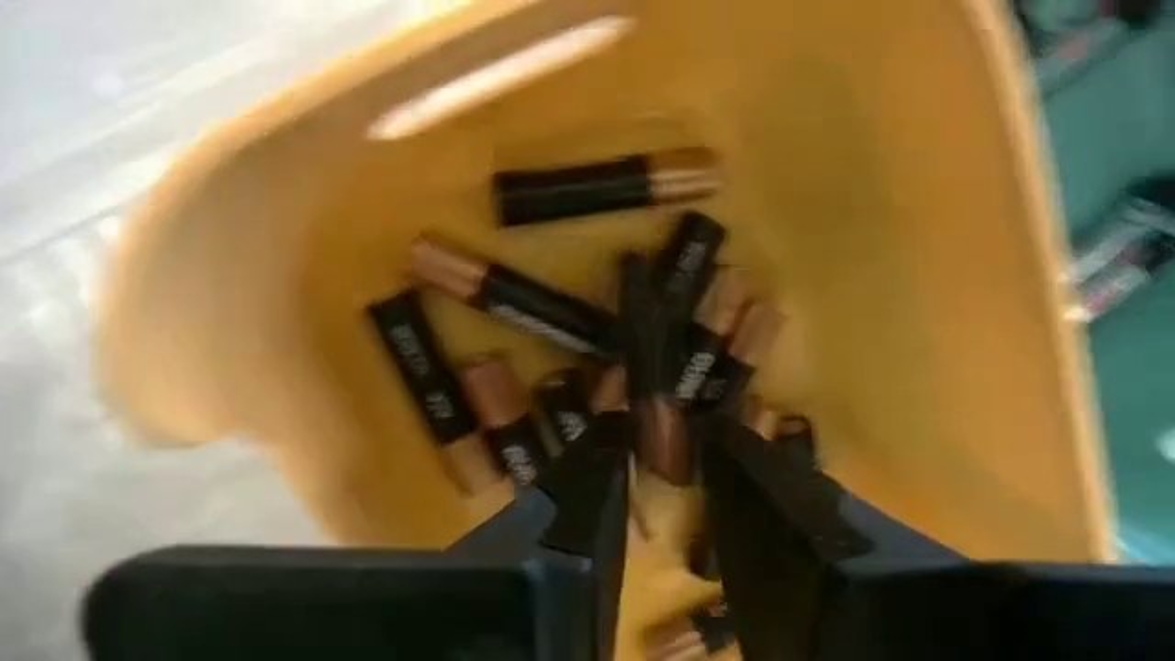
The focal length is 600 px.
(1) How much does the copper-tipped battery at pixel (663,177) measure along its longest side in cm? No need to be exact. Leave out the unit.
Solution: 4
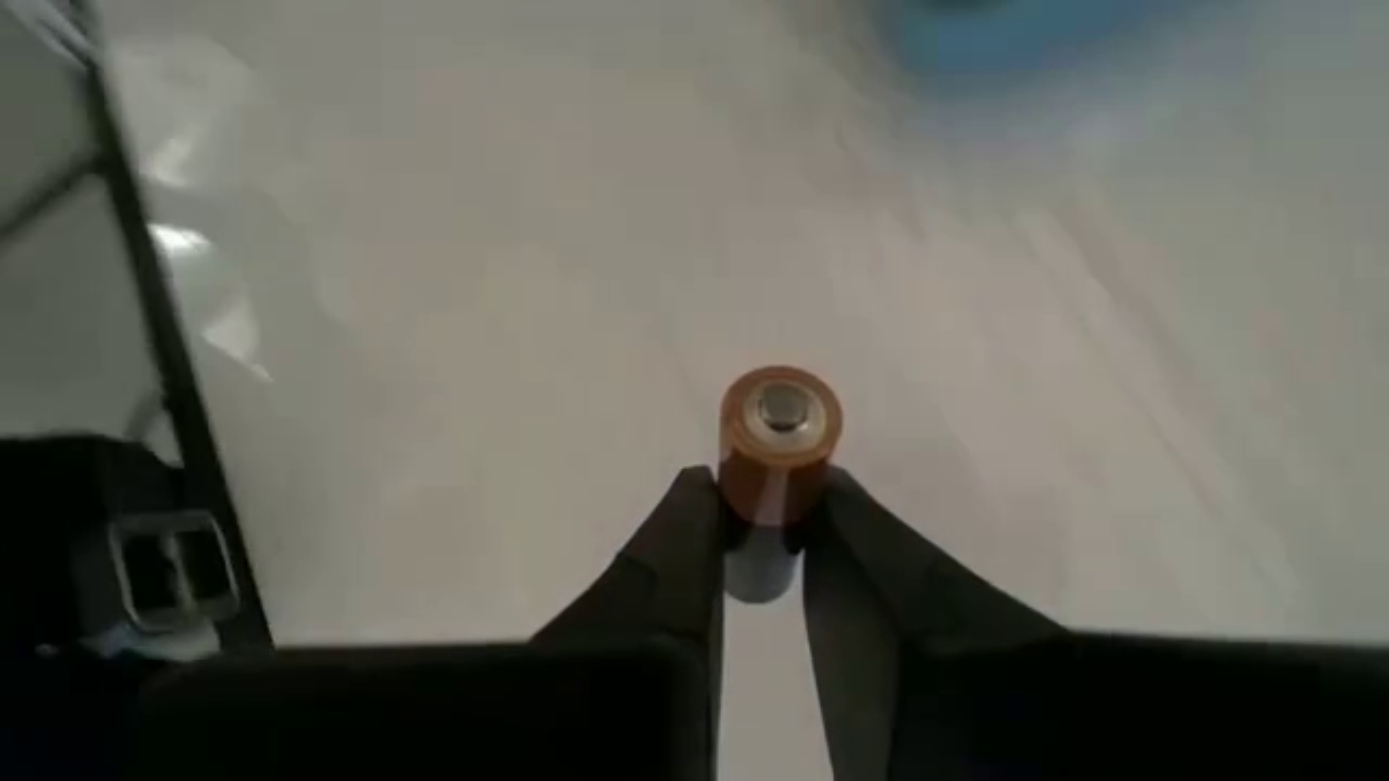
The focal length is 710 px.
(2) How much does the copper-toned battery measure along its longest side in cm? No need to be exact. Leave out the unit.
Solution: 2
